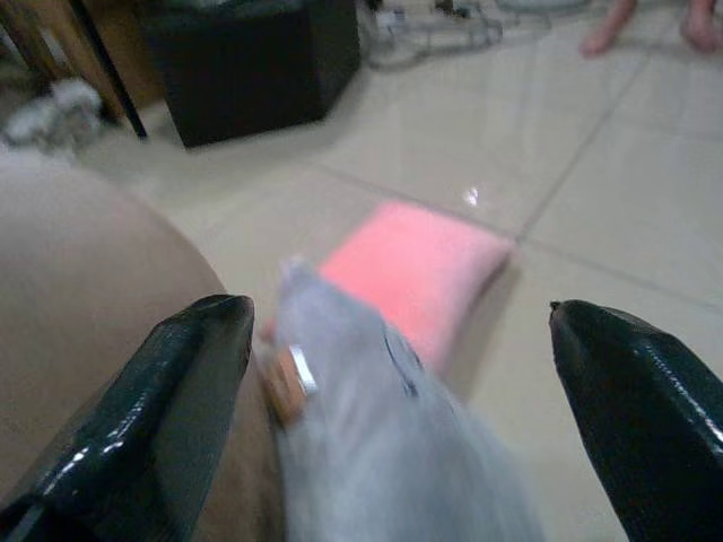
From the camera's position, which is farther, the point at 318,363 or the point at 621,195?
the point at 621,195

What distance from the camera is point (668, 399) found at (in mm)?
66

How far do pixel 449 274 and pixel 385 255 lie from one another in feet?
0.31

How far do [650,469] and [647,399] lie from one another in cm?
1.0

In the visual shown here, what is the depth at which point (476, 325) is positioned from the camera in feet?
2.34

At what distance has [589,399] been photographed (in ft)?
0.29

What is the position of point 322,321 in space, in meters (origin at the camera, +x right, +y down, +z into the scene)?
(-0.031, 0.036, 0.330)

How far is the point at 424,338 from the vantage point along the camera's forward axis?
0.60 m

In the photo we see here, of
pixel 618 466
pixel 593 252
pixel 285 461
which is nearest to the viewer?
pixel 618 466

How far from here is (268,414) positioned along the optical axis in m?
0.29

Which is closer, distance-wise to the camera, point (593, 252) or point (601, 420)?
point (601, 420)

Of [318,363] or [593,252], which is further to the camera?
[593,252]

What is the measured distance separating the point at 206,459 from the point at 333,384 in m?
0.23

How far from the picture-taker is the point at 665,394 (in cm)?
6.6

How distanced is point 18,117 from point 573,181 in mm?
1366

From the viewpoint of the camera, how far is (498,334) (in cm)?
70.2

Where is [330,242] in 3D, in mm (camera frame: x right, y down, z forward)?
(-66, -52, 864)

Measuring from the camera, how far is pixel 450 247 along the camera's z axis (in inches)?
27.49

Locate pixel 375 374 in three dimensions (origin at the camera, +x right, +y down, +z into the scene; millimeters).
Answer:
(7, 70, 313)

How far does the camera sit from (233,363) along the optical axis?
0.09 metres

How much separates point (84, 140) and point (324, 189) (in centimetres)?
72.9

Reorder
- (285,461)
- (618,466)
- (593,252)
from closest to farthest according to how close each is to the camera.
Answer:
(618,466)
(285,461)
(593,252)

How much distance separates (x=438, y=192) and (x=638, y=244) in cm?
37.5
